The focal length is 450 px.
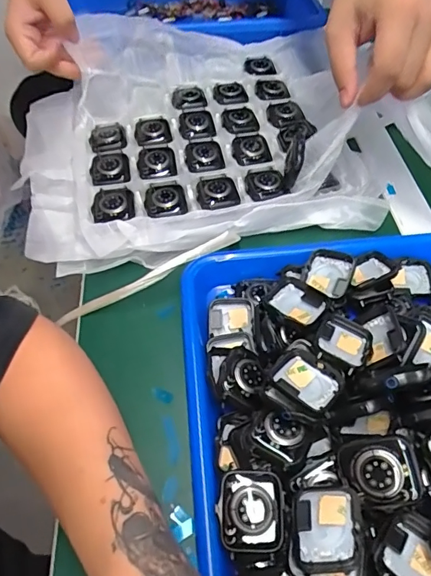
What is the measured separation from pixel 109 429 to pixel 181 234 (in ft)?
0.665

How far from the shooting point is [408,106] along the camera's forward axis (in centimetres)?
36.9

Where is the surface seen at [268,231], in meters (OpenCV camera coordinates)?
(0.051, -0.054, 0.432)

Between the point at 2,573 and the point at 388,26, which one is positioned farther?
the point at 2,573

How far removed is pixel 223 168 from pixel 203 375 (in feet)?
0.724

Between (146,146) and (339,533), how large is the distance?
0.385 m

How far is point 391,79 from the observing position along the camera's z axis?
0.338 m

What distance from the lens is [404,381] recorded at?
0.885 ft

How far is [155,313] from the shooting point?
39.3 centimetres

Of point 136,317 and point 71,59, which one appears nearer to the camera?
point 136,317

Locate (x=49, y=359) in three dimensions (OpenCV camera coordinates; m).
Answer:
(-0.102, 0.044, 0.279)

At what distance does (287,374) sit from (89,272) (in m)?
0.207

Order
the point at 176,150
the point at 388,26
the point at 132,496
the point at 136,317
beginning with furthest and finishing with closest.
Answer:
1. the point at 176,150
2. the point at 136,317
3. the point at 388,26
4. the point at 132,496

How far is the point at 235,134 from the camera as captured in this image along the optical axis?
1.578ft

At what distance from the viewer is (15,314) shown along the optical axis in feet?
0.989

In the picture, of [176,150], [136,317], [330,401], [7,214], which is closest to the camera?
[330,401]

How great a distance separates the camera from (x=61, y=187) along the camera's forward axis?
464 millimetres

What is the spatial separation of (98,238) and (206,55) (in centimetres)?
30.4

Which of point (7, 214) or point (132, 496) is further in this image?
point (7, 214)

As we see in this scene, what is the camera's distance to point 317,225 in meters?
0.431

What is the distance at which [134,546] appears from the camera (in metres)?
0.194

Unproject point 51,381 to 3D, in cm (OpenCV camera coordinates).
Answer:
(-9.7, 5.5, 26.8)

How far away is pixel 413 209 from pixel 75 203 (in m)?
0.339
